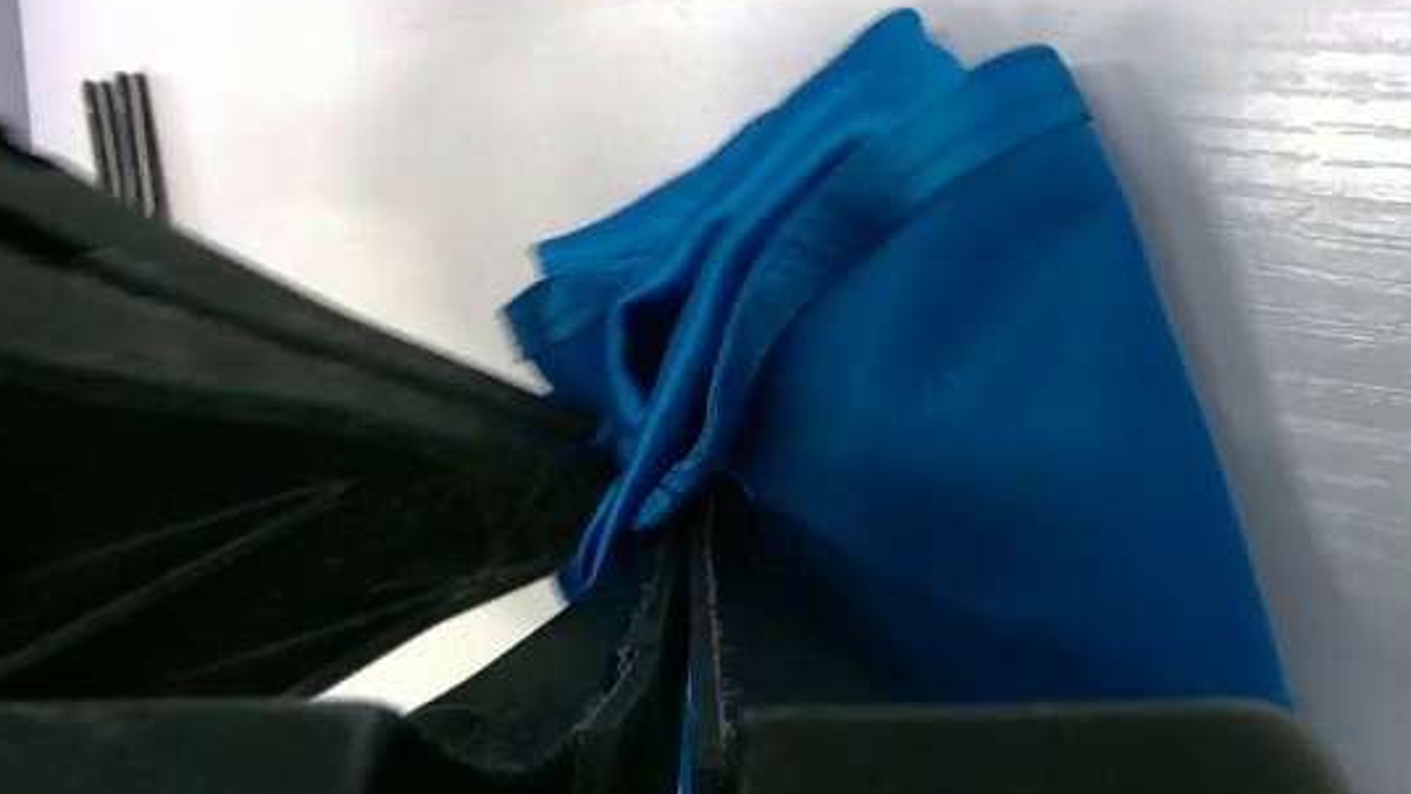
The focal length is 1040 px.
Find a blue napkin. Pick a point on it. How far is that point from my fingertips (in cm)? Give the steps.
Where the fingertips would meet: pixel (691, 528), depth ≈ 14.9 cm
Blue napkin: pixel (889, 319), depth ≈ 11.1 cm
Ahead = object depth - fingertip depth = 11.1 - 14.9 = -3.8 cm
Right of the fingertips ≈ 2.2 cm
Down from the fingertips ≈ -2.7 cm
Straight-line distance = √(ahead² + right² + down²) = √((-3.8)² + 2.2² + (-2.7)²) = 5.2 cm
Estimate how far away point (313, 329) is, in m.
0.115
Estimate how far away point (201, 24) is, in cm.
33.4
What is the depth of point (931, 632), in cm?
11.3
